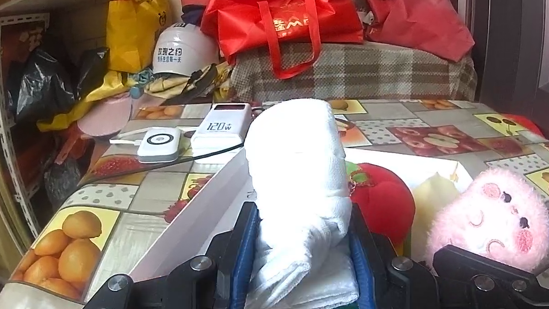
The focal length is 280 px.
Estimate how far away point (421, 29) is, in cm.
68.4
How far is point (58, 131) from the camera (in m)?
0.72
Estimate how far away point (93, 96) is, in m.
0.66
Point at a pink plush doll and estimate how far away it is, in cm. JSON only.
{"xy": [499, 219], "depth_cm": 10.8}
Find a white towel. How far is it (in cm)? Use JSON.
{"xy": [303, 271], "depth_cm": 7.7}
